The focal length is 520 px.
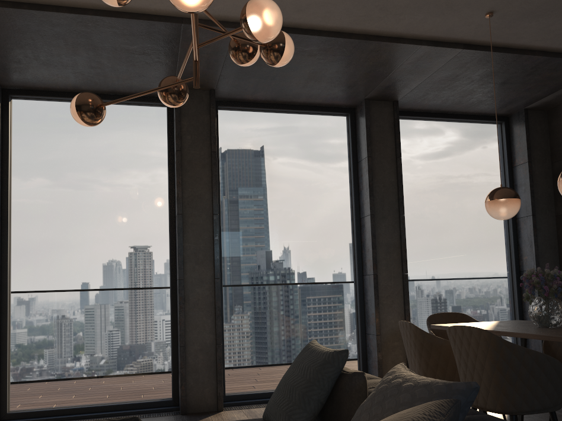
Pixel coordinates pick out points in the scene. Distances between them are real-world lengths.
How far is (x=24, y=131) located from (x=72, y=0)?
1714mm

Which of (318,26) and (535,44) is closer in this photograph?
(318,26)

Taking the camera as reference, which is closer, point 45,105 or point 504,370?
point 504,370

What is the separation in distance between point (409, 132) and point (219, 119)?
2.10 meters

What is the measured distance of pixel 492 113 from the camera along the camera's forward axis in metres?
6.08

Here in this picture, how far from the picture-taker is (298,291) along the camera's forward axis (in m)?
5.27

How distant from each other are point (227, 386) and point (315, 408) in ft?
9.38

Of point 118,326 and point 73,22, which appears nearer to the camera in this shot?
point 73,22

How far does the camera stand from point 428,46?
439 centimetres

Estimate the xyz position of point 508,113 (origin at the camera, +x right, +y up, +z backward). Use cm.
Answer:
(259, 110, -609)

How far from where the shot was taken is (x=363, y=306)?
5.37 m

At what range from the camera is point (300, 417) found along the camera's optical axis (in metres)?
2.26

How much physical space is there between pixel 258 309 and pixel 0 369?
2.35m

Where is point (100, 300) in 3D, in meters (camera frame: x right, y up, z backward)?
(-1.67, -0.83, -4.79)

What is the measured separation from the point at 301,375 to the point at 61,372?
3088mm

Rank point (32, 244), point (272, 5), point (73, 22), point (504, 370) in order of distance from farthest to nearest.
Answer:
point (32, 244)
point (73, 22)
point (504, 370)
point (272, 5)

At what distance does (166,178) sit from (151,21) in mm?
1672

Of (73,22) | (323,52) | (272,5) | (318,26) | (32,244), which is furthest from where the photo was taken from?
(32,244)

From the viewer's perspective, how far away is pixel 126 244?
494cm

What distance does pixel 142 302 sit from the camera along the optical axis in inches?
192

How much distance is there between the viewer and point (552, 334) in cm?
278

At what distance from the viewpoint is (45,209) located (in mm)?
4813

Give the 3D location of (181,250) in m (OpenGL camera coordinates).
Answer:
(-0.91, -0.36, -4.76)
